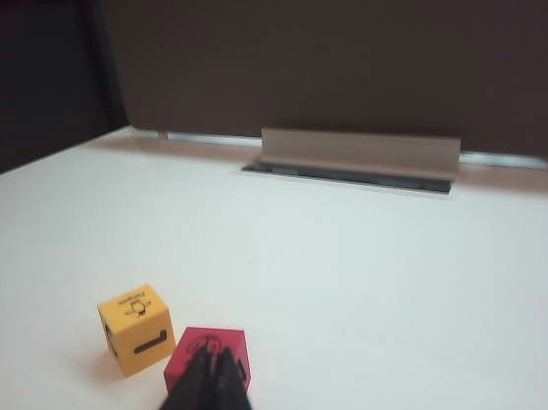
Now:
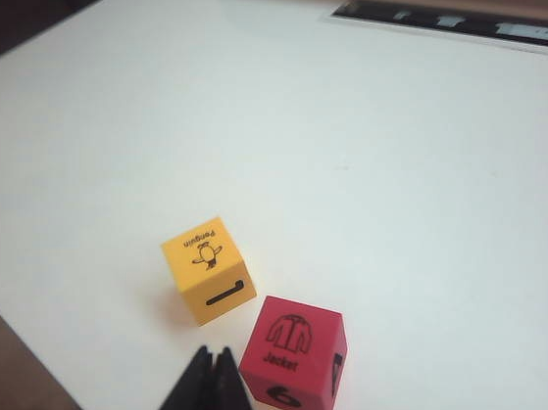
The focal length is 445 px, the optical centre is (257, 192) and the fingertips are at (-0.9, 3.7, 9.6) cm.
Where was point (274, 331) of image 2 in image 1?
[192, 346]
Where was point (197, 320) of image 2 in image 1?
[124, 373]
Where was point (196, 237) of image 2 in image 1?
[129, 298]
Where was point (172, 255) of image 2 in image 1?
[107, 311]
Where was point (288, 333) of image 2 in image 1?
[203, 345]
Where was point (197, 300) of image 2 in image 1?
[127, 347]
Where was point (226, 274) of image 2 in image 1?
[154, 319]
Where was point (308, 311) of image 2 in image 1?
[218, 332]
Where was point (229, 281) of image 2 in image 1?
[156, 328]
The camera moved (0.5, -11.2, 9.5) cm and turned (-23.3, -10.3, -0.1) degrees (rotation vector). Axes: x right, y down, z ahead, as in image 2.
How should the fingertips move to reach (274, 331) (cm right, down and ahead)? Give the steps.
Same point in image 1: (192, 346)
Lens distortion: small
Corrected for the turn = (192, 346) rotated by (23.3, 10.3, 0.1) degrees = (275, 158)
Parallax in y = 158 - 331 = -173 px
Pixels from centre = 158 - 192 = -34 px
Depth = (focal length * move down - pixels from centre * move ahead) / parallax = (445 * (-11.2) - (-34) * 9.5) / (-173) = (-4984 - (-323)) / (-173) = -4661 / (-173) = 26.9 cm
Right of the camera = (x - centre x) * depth / focal length = (274 - 257) * 26.9 / 445 = 1.0 cm
Down from the camera = (y - centre y) * depth / focal length = (331 - 192) * 26.9 / 445 = 8.4 cm
From the fingertips = (right, down, depth) - fingertips = (1.0, 8.4, 26.9) - (-0.9, 3.7, 9.6) = (1.9, 4.7, 17.3) cm
Would the fingertips close on that exact spot? no
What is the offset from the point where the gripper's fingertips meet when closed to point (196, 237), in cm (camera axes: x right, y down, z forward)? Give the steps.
Same point in image 1: (129, 298)
Lens distortion: small
Corrected for the turn = (129, 298) rotated by (23.3, 10.3, 0.1) degrees = (214, 113)
Parallax in y = 113 - 237 = -124 px
Pixels from centre = 113 - 192 = -79 px
Depth = (focal length * move down - pixels from centre * move ahead) / parallax = (445 * (-11.2) - (-79) * 9.5) / (-124) = (-4984 - (-750.5)) / (-124) = -4233.5 / (-124) = 34.1 cm
Right of the camera = (x - centre x) * depth / focal length = (196 - 257) * 34.1 / 445 = -4.7 cm
Down from the camera = (y - centre y) * depth / focal length = (237 - 192) * 34.1 / 445 = 3.4 cm
From the fingertips = (right, down, depth) - fingertips = (-4.7, 3.4, 34.1) - (-0.9, 3.7, 9.6) = (-3.8, -0.3, 24.5) cm
Would the fingertips close on that exact spot? no
